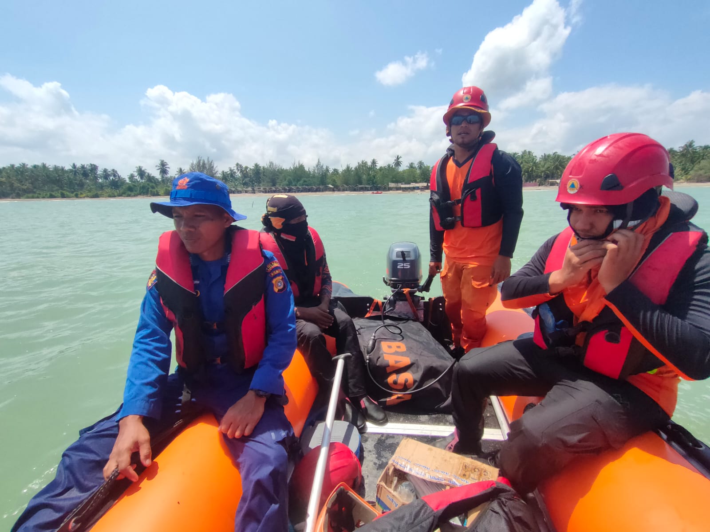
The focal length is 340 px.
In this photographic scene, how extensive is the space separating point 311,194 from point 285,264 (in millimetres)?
71368

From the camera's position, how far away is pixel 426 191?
6862 centimetres

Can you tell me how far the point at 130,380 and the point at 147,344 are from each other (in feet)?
0.57

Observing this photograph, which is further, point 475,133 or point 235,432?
point 475,133

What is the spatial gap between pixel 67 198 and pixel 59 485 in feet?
284

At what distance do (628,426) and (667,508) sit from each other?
0.28 metres

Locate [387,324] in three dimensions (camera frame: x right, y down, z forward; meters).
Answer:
(0.27, 0.49, 2.88)

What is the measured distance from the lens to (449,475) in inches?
64.3

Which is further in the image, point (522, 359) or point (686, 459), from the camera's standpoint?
point (522, 359)

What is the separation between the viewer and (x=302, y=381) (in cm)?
215

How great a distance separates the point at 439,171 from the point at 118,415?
8.85 feet

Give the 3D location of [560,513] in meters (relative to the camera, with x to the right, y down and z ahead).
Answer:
(0.79, 0.95, 1.32)

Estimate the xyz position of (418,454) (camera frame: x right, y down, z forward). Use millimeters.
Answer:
(321, 958, 1746)

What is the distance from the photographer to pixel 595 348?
4.80 feet

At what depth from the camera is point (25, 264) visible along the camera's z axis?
33.6ft

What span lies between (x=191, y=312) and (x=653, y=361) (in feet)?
6.54

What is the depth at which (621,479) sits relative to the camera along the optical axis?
121 centimetres

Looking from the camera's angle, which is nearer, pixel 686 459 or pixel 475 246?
pixel 686 459

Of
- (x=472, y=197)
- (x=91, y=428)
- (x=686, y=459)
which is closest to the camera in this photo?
(x=686, y=459)

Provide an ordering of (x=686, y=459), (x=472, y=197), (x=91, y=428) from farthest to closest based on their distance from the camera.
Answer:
(x=472, y=197) → (x=91, y=428) → (x=686, y=459)

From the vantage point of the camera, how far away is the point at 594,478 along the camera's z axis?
1278mm

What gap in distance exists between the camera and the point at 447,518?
123cm

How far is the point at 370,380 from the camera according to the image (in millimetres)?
2557
